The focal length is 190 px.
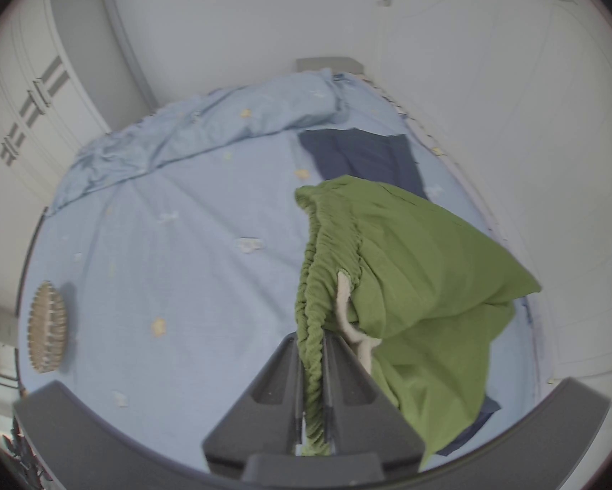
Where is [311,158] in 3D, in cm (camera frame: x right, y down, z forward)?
(1.2, -20.6, 41.8)

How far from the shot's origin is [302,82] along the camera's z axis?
49.5 cm

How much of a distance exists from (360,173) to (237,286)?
1.088 feet

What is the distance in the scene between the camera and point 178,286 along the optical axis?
29.9 cm

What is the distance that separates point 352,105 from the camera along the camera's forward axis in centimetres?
52.9

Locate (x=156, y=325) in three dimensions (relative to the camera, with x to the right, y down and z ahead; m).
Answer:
(-0.272, 0.148, 0.268)

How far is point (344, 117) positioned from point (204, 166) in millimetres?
425

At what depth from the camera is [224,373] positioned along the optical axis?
9.34 inches

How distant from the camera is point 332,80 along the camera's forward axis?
1.803ft

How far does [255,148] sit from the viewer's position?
45.3cm

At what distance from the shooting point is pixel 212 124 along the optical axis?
0.449 meters

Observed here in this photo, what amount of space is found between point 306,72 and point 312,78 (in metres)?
0.095

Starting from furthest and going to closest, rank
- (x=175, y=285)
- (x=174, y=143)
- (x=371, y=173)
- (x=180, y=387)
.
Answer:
(x=174, y=143) → (x=371, y=173) → (x=175, y=285) → (x=180, y=387)

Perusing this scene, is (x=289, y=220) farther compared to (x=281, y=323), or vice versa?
(x=289, y=220)

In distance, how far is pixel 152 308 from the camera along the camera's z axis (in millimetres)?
280

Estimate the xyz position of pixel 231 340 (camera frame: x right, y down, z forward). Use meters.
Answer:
(-0.117, 0.149, 0.260)

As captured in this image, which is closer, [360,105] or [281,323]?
[281,323]

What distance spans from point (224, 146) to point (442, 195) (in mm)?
589

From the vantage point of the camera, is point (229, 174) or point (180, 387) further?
point (229, 174)

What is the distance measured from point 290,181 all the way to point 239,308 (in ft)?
0.898

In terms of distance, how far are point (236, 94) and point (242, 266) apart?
594 millimetres

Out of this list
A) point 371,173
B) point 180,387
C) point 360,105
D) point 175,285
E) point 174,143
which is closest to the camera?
point 180,387

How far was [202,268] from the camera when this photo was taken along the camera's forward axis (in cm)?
31.2
